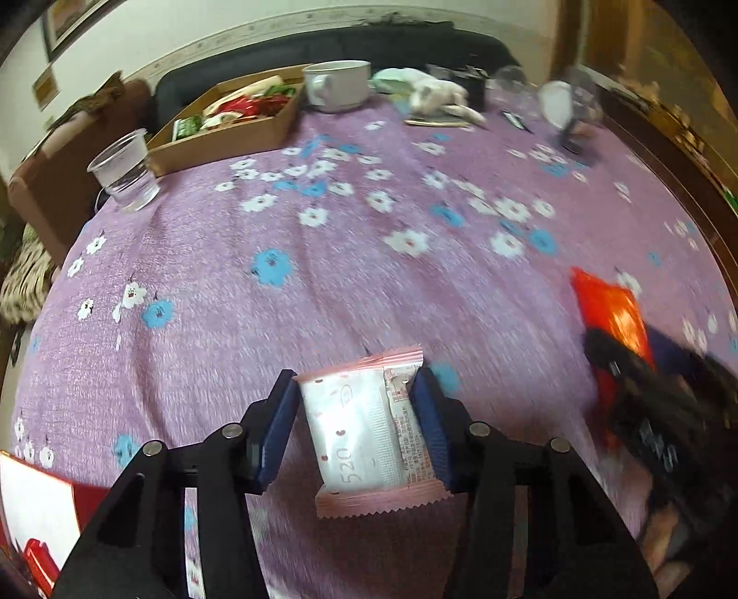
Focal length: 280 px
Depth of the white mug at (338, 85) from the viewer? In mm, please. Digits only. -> 265
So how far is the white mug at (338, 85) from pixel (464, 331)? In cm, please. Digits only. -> 31.1
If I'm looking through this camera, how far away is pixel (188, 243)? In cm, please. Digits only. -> 18.2
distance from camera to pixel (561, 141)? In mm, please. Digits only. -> 266
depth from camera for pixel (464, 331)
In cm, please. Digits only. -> 13.4
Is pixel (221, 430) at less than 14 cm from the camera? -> Yes.
